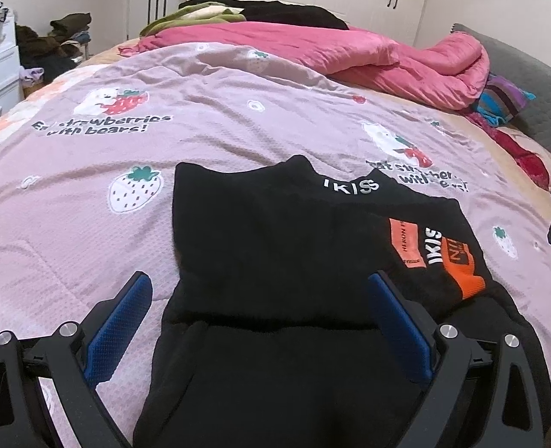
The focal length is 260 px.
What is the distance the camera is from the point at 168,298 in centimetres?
19.0

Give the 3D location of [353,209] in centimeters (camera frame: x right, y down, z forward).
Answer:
(9.0, -1.6, 29.4)

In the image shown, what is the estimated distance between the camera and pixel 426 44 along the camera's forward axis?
76.58 inches

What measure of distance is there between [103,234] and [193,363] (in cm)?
14.7

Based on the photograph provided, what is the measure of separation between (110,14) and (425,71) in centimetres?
318.5

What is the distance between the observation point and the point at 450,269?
0.251 meters

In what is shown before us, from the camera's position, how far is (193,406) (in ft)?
0.411

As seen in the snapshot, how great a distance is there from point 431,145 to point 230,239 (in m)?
0.555

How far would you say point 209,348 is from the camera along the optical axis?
0.161 metres

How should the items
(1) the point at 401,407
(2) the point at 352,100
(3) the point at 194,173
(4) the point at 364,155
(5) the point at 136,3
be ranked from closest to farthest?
1. (1) the point at 401,407
2. (3) the point at 194,173
3. (4) the point at 364,155
4. (2) the point at 352,100
5. (5) the point at 136,3

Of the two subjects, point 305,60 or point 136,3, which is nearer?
point 305,60

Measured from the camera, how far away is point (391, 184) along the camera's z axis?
0.354 metres

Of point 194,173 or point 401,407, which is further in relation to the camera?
point 194,173

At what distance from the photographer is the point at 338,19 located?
2.954 ft

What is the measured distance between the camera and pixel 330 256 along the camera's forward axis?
0.761 feet

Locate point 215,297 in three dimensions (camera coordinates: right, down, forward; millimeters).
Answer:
(-42, 53, 179)

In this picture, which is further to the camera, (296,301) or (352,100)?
(352,100)

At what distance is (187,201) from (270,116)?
0.923ft

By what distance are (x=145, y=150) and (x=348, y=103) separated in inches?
19.89

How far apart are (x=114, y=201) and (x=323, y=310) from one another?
0.228m

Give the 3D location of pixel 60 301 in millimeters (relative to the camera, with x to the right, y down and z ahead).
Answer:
(-171, 68, 154)

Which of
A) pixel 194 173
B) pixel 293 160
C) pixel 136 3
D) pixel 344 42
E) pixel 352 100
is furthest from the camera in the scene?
pixel 136 3

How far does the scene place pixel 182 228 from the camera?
21.5 centimetres
